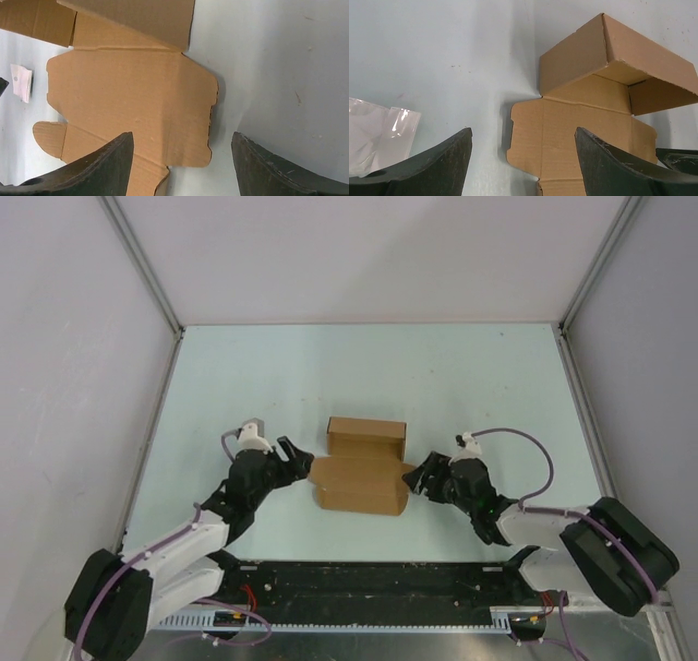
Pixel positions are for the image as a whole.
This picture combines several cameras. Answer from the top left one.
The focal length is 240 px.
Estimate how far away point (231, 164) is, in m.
0.16
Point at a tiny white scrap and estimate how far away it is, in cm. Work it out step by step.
Location: (21, 82)
Opposite edges: (21, 66), (21, 100)
Apparent span = 100 − 66 = 34 px
Actual span ≈ 5.9 cm
Distance from the camera = focal length × actual span / apparent span = 240 × 5.9 / 34 = 41.6 cm
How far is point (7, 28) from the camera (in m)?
0.23
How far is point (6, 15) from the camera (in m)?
0.22
